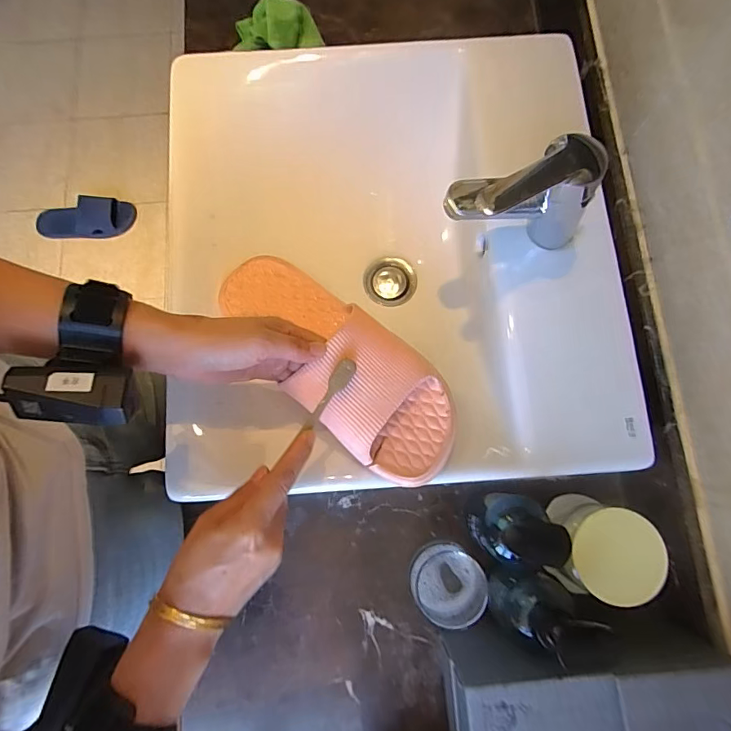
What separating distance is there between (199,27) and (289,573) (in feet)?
2.399

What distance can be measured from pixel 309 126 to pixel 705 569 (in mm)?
605

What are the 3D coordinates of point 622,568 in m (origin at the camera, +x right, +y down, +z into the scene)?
(0.227, 0.179, 0.406)

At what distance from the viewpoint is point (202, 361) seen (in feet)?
1.044

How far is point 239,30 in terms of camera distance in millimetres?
627

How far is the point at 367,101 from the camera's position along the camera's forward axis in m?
0.528

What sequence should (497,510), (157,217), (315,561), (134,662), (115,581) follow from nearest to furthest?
(134,662)
(115,581)
(497,510)
(315,561)
(157,217)

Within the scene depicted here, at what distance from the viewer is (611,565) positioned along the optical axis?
0.409m

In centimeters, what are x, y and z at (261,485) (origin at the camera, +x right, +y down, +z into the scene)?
(-7.2, 8.2, 31.7)

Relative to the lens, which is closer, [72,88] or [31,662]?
[31,662]

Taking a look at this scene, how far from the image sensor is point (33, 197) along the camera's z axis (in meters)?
1.302

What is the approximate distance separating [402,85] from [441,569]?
0.535m

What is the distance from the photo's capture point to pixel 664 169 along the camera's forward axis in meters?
0.443

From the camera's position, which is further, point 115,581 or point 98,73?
point 98,73

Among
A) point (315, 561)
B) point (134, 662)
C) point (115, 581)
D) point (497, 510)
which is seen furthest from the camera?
point (315, 561)

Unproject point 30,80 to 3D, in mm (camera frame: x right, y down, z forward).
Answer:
(-1002, -853, 1377)

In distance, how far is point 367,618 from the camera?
1.631 ft

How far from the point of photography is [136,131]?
1.346 m

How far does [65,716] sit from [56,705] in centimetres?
1.0

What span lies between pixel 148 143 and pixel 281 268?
1.186 meters

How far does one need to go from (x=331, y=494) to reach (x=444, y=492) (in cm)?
12.9

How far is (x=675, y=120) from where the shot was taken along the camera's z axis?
1.404 ft

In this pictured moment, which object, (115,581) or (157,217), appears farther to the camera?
(157,217)
